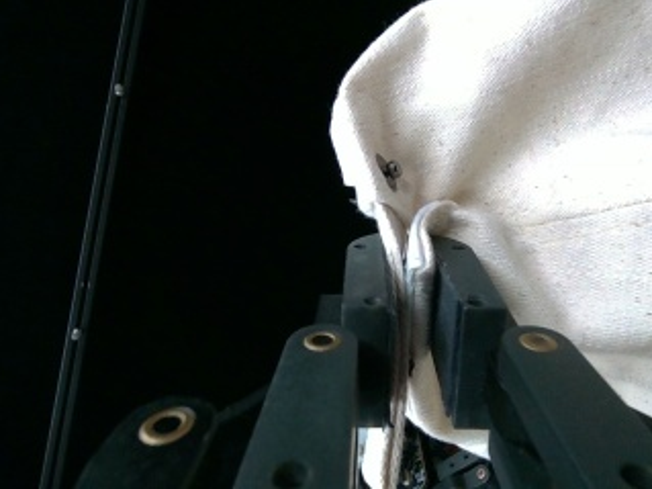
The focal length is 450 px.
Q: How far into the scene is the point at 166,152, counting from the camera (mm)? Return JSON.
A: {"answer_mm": 1045}
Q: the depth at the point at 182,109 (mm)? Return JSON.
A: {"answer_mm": 1055}
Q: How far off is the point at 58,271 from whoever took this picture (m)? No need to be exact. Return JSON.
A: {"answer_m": 0.97}
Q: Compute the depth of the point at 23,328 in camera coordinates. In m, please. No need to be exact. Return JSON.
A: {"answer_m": 0.96}
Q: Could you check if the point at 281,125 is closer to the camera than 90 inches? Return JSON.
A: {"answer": true}
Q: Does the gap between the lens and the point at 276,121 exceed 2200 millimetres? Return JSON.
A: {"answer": false}
